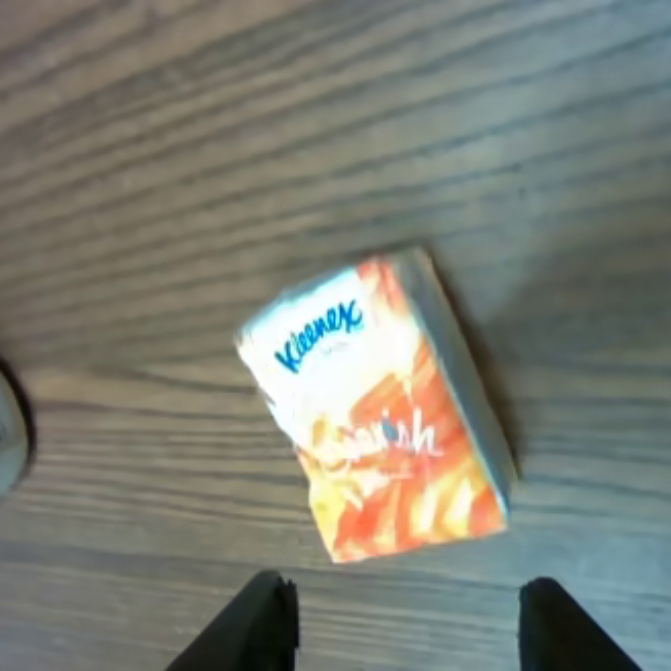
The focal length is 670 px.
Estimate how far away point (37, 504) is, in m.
0.253
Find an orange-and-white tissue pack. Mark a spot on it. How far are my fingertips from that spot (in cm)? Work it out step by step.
Where the fingertips would meet: at (422, 609), depth ≈ 9.5 cm
Orange-and-white tissue pack: at (354, 354), depth ≈ 15.9 cm
Forward = object depth - fingertip depth = 15.9 - 9.5 = 6.4 cm
Right of the fingertips ≈ -1.6 cm
Down from the fingertips ≈ -3.7 cm
Straight-line distance = √(forward² + right² + down²) = √(6.4² + (-1.6)² + (-3.7)²) = 7.6 cm
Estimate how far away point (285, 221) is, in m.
0.188
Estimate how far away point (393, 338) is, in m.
0.157
